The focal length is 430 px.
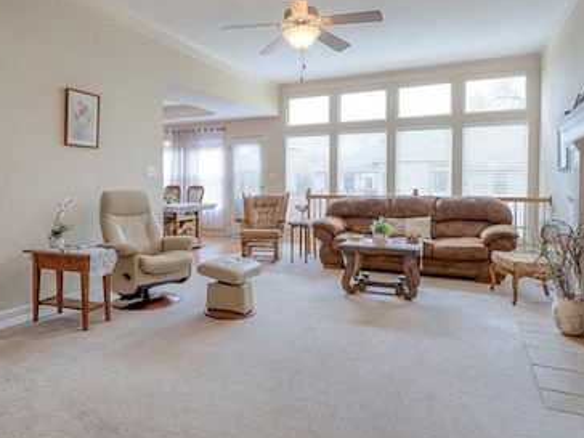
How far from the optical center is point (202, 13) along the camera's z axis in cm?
442

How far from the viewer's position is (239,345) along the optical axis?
3048 millimetres

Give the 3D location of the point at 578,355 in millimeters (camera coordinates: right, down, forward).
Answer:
(1834, 864, 3058)

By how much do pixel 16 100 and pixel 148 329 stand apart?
86.0 inches

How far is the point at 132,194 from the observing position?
4.22 m

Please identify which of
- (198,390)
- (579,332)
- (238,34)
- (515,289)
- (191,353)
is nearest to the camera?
(198,390)

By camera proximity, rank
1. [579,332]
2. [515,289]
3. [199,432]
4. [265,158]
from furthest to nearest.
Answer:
[265,158] → [515,289] → [579,332] → [199,432]

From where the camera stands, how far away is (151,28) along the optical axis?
184 inches

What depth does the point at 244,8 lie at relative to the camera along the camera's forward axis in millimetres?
4335

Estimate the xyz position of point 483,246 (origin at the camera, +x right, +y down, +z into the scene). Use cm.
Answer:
(216, 28, 519)

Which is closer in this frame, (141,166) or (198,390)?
(198,390)

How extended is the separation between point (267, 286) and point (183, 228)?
13.0 feet

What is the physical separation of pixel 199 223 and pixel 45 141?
4.76m

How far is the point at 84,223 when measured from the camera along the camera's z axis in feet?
13.5

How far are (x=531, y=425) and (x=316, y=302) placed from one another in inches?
86.5

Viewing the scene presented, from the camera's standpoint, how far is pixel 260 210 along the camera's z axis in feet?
21.7

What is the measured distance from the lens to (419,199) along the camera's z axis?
20.2ft

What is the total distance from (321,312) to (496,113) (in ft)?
15.2

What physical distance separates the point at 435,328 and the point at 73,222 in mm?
3340

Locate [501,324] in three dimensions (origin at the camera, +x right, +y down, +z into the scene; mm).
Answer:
(1635, 818, 3664)

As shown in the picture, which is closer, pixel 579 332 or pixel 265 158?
pixel 579 332

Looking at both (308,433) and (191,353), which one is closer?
(308,433)

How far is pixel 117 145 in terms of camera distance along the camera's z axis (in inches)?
175
